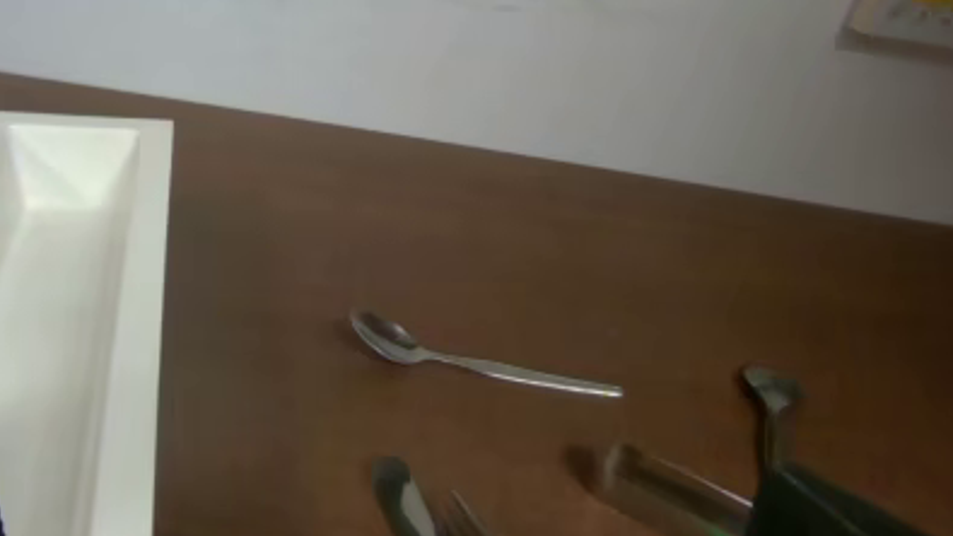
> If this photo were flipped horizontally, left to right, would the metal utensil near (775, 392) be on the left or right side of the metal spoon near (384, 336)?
left
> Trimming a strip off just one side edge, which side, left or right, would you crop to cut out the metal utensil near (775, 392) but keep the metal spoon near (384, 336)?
right
